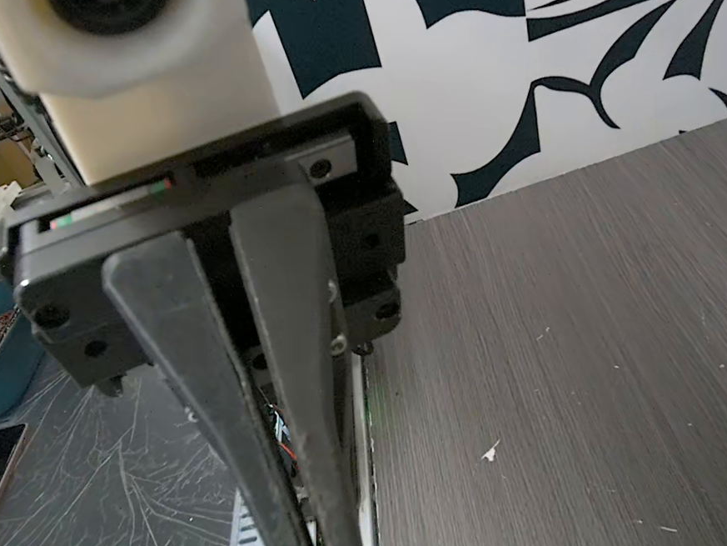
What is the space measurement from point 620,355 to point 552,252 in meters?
0.142

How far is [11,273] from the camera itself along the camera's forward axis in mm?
142

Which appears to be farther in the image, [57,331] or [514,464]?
[514,464]

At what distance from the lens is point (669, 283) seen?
20.67 inches

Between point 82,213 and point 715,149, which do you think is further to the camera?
point 715,149

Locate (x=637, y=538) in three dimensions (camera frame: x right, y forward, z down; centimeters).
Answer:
(18.4, 38.2, 16.9)

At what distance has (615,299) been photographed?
531 mm

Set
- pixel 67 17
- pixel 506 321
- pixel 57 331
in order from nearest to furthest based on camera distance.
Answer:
pixel 67 17 → pixel 57 331 → pixel 506 321

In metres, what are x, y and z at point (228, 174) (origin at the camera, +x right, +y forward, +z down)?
(-0.035, 0.141, -0.023)

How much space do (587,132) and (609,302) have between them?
28.5 centimetres

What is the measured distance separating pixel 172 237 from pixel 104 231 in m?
0.019

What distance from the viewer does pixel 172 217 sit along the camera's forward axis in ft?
0.428

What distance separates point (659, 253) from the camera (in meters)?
0.554

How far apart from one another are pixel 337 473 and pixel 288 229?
5.2 cm

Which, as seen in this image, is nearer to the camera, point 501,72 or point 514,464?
point 514,464

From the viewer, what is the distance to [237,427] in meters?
0.107

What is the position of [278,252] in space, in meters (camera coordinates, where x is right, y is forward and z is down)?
(-0.020, 0.125, -0.004)

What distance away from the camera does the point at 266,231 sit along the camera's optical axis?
12.8cm

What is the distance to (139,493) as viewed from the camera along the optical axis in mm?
530

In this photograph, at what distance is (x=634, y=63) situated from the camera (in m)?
0.691

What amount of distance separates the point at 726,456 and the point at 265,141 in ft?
1.341

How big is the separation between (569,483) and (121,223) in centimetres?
39.3

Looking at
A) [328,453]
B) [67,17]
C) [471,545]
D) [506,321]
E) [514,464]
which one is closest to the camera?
[67,17]
